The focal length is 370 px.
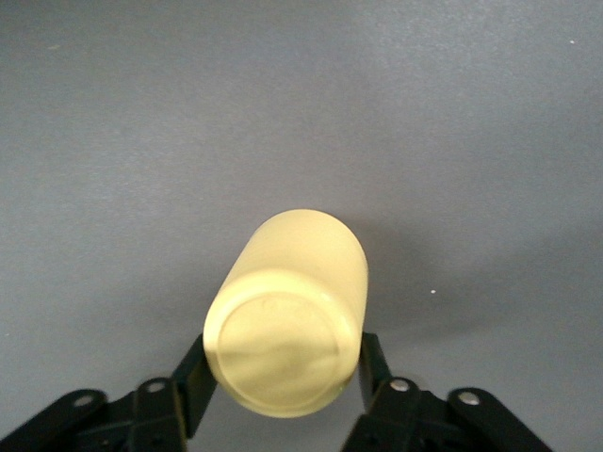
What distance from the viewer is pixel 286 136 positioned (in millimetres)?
196

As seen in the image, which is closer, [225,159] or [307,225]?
[307,225]

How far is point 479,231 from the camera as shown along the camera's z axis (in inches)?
7.74

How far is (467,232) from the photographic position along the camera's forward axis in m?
0.197

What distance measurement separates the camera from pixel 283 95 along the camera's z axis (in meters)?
0.193

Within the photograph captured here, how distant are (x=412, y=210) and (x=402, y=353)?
0.276ft

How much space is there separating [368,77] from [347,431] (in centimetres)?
20.7

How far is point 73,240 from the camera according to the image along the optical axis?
21.7 centimetres

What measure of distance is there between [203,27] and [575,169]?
208 millimetres

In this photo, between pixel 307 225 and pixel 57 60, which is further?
pixel 57 60

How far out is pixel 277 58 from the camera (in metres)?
0.190

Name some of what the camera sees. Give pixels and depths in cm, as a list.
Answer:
- yellow cup [286,315]: 12.0 cm

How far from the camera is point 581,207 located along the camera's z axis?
0.190 metres

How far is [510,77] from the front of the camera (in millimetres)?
182

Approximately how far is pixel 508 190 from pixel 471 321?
0.075m

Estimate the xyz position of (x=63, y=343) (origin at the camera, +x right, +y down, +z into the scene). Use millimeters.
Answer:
(-153, 74, 229)

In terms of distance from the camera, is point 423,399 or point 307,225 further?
point 307,225

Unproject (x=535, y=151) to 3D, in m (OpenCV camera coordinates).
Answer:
(0.120, -0.040, 0.187)
